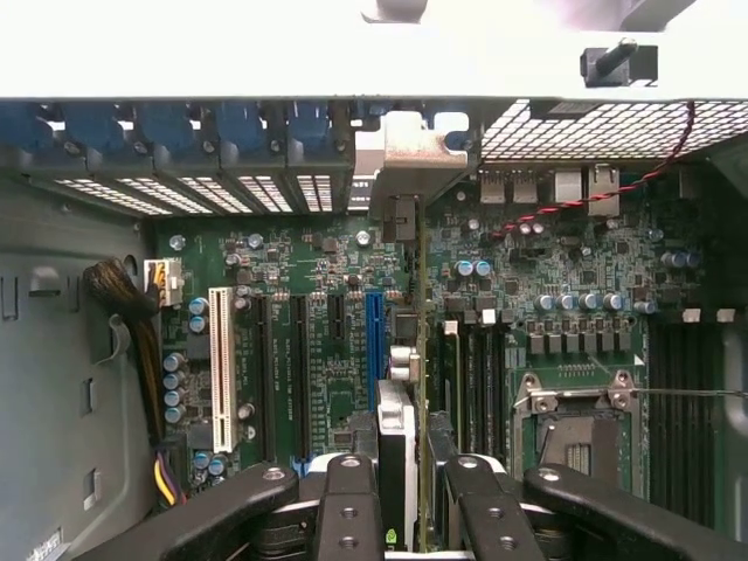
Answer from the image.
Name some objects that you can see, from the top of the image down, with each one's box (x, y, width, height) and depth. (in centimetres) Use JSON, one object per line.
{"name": "red twisted wire", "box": [492, 101, 205, 136], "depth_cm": 22.1}
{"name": "green motherboard", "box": [157, 182, 544, 314], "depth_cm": 26.1}
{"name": "black power cable bundle", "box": [83, 258, 82, 187], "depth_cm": 17.9}

